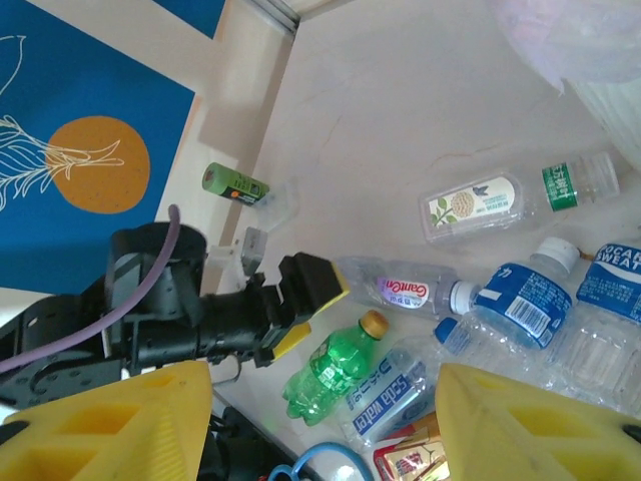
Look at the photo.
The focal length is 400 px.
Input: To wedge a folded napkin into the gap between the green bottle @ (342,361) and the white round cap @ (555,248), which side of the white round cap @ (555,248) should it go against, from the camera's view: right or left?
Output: left
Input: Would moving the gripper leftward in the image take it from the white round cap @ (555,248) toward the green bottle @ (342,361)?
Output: yes
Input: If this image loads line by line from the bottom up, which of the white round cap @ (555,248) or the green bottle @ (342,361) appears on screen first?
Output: the green bottle
